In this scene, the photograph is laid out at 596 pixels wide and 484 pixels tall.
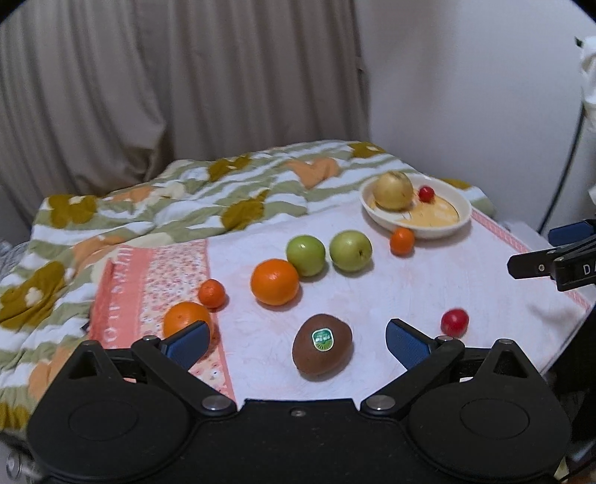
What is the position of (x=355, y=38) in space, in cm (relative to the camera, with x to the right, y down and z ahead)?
(31.5, -121.0, 114.3)

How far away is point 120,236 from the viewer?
81.0 cm

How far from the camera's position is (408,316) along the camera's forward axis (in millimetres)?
296

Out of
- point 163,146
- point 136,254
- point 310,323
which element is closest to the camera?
point 310,323

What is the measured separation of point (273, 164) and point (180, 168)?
470 mm

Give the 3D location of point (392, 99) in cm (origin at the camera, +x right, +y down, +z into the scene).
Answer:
(46.4, -79.3, 115.7)

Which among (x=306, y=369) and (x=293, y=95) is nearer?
(x=306, y=369)

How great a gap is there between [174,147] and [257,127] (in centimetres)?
46.0

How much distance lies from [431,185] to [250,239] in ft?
1.184

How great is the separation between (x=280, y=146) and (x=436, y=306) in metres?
1.424

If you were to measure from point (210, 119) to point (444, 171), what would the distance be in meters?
1.180

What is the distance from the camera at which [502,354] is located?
7.7 cm

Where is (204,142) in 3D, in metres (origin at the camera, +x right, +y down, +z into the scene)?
(-0.509, -0.634, 1.353)

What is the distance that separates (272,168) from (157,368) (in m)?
1.120

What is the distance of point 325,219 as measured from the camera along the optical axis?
0.464 m

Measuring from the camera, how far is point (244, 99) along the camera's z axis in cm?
127.6

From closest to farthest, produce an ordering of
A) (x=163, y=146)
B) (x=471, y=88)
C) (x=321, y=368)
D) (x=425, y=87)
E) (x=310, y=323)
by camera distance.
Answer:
(x=321, y=368) < (x=310, y=323) < (x=471, y=88) < (x=425, y=87) < (x=163, y=146)

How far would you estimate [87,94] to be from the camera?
33.40 inches

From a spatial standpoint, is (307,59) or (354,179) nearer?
(354,179)

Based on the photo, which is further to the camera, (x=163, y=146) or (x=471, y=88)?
(x=163, y=146)

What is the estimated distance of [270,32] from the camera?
41.76 inches

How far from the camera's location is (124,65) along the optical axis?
0.845m

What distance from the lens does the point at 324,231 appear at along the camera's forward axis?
438 millimetres
